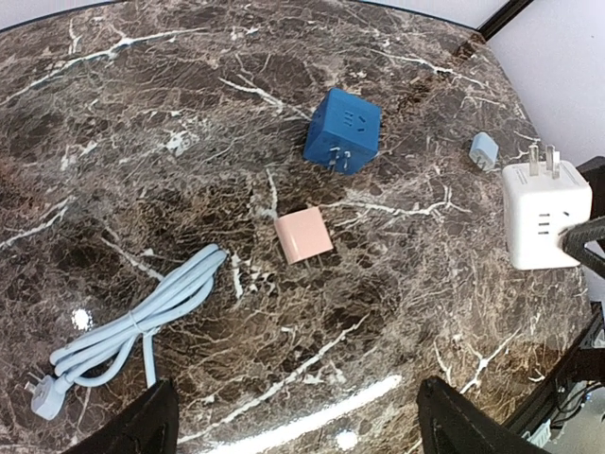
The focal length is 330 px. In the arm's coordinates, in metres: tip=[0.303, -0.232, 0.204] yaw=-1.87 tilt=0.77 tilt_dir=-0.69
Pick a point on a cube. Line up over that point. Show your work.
Cube: at (343, 137)
Where the gripper would land: (225, 350)
Gap right in the image: about 0.092 m
Gap up in the image: about 0.187 m
Image right, in the arm's axes = (cos(yaw), sin(yaw)) = (cos(-1.87), sin(-1.87)) = (-0.295, -0.956)
Image up, in the arm's axes = (-sin(yaw), cos(yaw)) = (0.956, -0.295)
Move = gap right * image right + gap up * image up = 0.092 * (-0.295, -0.956) + 0.187 * (0.956, -0.295) = (0.152, -0.143) m
Goal = tip + move = (0.303, -0.232) + (0.152, -0.143) = (0.455, -0.375) m
Distance to move = sqrt(0.152^2 + (-0.143)^2) = 0.209 m
Lined up to begin with (within 0.02 m)? 0.209 >= 0.02, so no
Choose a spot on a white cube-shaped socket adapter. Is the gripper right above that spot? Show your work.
White cube-shaped socket adapter: at (546, 194)
Where the gripper would land: (225, 350)
Gap right in the image: about 0.152 m
Gap up in the image: about 0.086 m
Image right, in the arm's axes = (cos(yaw), sin(yaw)) = (cos(-1.87), sin(-1.87)) = (-0.295, -0.956)
Image up, in the arm's axes = (-sin(yaw), cos(yaw)) = (0.956, -0.295)
Move = gap right * image right + gap up * image up = 0.152 * (-0.295, -0.956) + 0.086 * (0.956, -0.295) = (0.037, -0.171) m
Goal = tip + move = (0.303, -0.232) + (0.037, -0.171) = (0.340, -0.403) m
Distance to move = sqrt(0.037^2 + (-0.171)^2) = 0.175 m
Lined up (within 0.02 m)? 0.175 >= 0.02, so no
